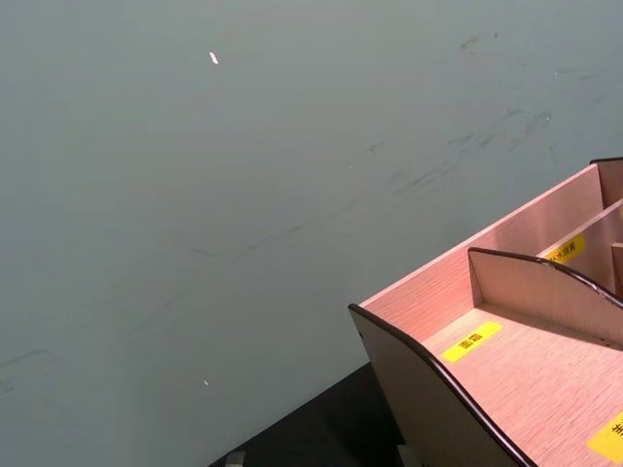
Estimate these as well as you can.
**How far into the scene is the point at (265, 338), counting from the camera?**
~40.3 cm.

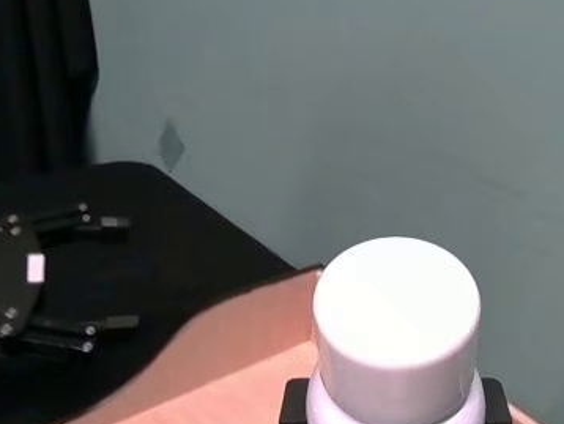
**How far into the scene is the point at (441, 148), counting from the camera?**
~46.8 cm.

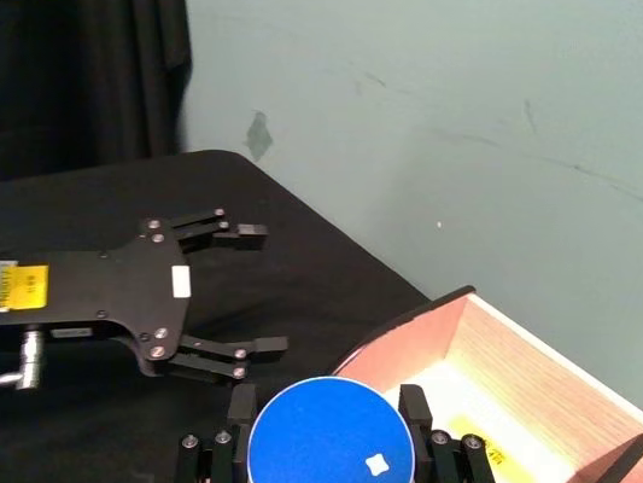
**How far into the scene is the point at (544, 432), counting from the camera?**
~25.9 cm.

